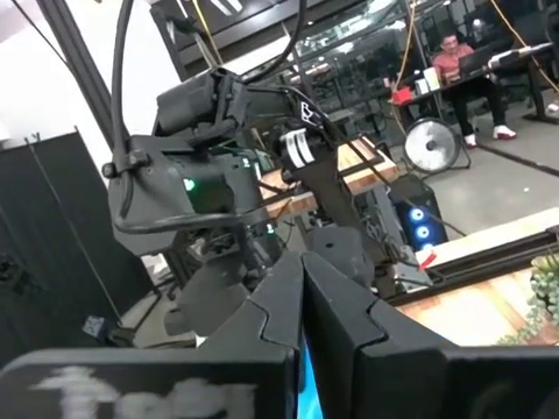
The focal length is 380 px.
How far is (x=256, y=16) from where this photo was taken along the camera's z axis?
464.9cm

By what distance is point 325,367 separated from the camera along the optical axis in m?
0.082

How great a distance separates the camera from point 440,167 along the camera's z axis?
12.791 ft

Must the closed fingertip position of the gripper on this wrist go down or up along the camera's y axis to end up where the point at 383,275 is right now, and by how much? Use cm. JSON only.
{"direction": "down", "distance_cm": 11.0}

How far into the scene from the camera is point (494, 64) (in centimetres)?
415.3

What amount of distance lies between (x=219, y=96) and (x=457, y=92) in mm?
4686

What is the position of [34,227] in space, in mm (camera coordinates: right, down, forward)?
(-1938, 142, 2930)

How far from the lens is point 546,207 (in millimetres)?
2647

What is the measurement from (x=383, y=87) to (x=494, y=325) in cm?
428.1

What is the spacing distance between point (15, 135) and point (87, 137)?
0.781 metres

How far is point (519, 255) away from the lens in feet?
2.347

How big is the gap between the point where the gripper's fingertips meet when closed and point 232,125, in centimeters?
23.3

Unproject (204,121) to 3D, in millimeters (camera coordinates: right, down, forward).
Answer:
(-63, -74, 316)

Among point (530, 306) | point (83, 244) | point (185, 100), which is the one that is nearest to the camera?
point (185, 100)

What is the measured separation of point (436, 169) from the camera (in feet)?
12.825

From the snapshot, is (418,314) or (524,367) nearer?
(524,367)

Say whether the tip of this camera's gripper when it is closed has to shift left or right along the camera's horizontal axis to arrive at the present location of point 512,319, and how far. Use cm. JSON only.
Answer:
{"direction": "right", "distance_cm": 35.4}

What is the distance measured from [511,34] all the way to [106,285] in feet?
16.523

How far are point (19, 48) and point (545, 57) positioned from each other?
5.630 metres

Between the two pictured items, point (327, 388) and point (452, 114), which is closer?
point (327, 388)

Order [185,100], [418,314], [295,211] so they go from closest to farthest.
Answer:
[185,100] < [418,314] < [295,211]

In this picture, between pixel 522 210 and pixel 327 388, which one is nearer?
pixel 327 388

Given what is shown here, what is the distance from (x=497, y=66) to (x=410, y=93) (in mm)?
993

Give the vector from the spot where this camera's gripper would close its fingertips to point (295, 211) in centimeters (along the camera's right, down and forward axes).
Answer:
(6.5, -1.0, 169.6)

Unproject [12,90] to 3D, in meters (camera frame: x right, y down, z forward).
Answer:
(-2.595, -1.159, 3.577)

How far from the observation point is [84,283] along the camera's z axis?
3219 millimetres

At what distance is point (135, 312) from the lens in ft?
12.292
